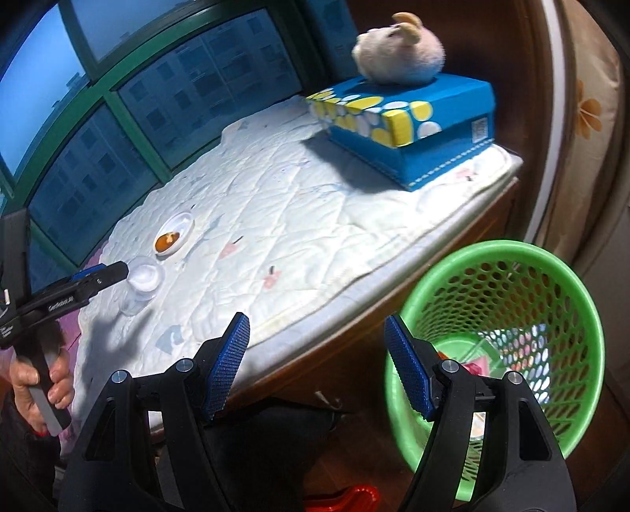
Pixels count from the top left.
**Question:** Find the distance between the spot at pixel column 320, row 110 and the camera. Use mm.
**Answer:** Roughly 296 millimeters.

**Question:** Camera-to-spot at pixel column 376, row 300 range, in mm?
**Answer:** It's 200 millimeters away.

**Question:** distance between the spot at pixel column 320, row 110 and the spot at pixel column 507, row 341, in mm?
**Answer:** That's roughly 466 millimeters.

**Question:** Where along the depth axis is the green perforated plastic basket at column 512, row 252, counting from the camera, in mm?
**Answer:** The green perforated plastic basket at column 512, row 252 sits about 206 millimeters away.

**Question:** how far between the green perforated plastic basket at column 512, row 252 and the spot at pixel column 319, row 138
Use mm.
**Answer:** Best guess: 356 millimeters.

